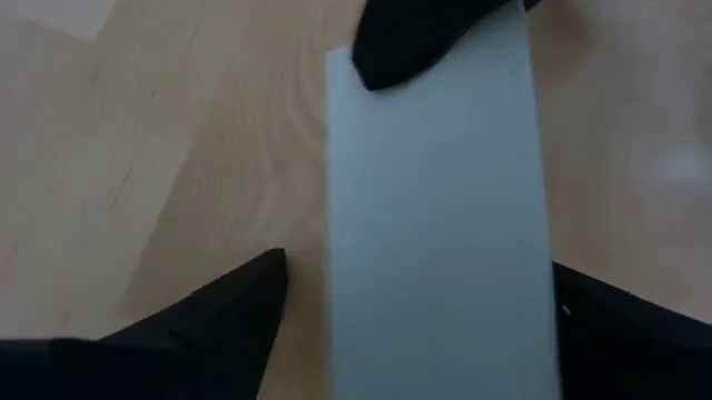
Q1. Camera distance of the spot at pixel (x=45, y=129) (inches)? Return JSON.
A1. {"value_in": 4.6}

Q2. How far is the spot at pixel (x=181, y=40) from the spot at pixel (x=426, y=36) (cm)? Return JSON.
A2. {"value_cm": 9.0}

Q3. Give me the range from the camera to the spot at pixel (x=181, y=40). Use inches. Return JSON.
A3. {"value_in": 4.9}

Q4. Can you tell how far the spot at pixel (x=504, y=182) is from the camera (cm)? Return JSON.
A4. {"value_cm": 8.4}

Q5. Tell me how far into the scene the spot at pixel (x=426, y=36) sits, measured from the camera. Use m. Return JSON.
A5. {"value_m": 0.083}

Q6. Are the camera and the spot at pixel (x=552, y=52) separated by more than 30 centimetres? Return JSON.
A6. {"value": false}

